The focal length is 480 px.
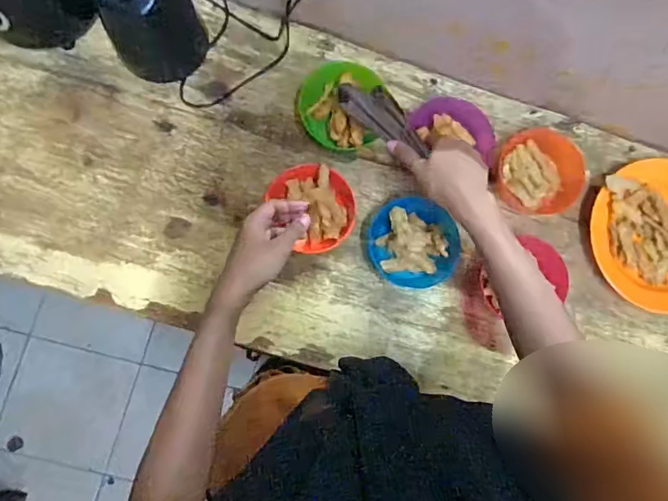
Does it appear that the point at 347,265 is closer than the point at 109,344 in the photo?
Yes

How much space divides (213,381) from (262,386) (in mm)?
155

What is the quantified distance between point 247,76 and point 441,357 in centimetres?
46.4

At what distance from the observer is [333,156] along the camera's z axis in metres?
0.669

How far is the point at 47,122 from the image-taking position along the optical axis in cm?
65.7

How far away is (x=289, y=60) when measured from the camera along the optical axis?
68.0cm

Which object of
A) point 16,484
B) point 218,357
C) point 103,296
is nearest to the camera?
point 218,357

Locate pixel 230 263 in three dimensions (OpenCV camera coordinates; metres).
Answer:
(-0.099, 0.014, 0.479)

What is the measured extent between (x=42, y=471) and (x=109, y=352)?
0.347 m

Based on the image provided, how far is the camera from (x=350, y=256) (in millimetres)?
643

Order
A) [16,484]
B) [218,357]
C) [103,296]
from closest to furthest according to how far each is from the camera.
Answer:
[218,357], [103,296], [16,484]

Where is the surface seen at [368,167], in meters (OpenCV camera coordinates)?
(0.049, -0.113, 0.662)

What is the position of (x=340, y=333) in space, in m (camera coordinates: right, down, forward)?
(0.011, 0.111, 0.628)

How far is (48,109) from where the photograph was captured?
0.661 metres

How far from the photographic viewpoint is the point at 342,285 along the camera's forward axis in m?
0.637

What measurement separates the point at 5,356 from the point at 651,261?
148.0cm

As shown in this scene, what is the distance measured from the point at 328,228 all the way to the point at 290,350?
16.3cm

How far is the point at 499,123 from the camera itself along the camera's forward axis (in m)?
0.682

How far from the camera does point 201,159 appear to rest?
659 millimetres

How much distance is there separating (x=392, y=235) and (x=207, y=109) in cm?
30.1

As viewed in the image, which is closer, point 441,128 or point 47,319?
point 441,128

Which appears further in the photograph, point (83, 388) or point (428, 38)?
point (83, 388)

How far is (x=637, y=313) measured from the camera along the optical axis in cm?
64.3
